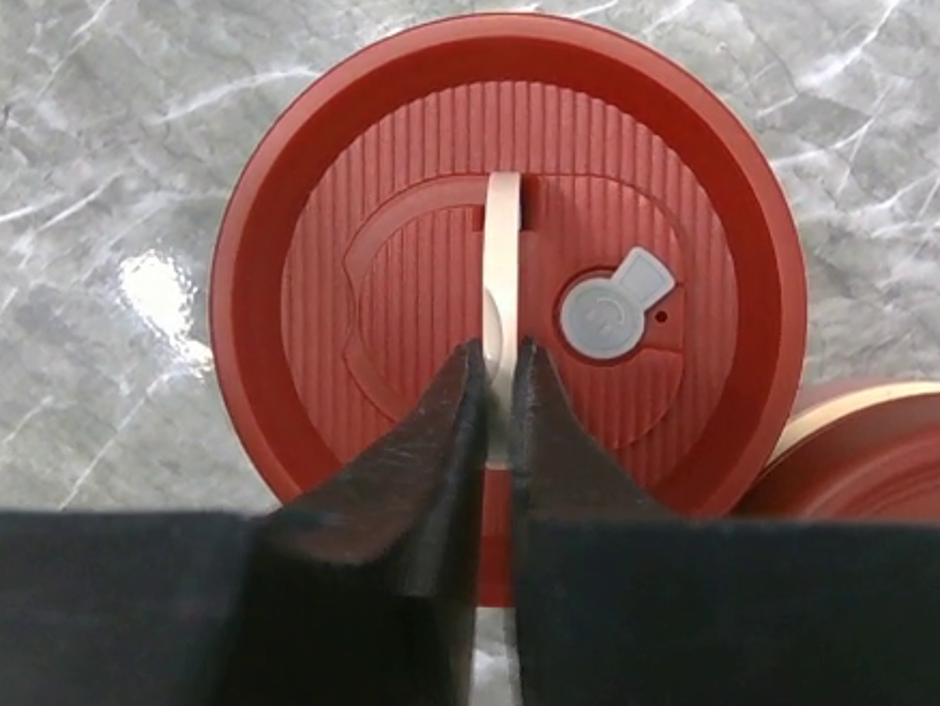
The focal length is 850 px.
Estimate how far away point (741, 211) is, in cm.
16.1
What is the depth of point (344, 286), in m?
0.168
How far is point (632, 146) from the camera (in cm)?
16.5
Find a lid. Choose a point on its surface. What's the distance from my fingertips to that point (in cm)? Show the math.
Where the fingertips would meet: at (500, 364), depth ≈ 14.9 cm
Lid: at (346, 280), depth ≈ 16.8 cm
Ahead = object depth - fingertip depth = 16.8 - 14.9 = 1.9 cm
Right of the fingertips ≈ -3.1 cm
Down from the fingertips ≈ -1.4 cm
Total distance = √(ahead² + right² + down²) = √(1.9² + (-3.1)² + (-1.4)²) = 3.9 cm
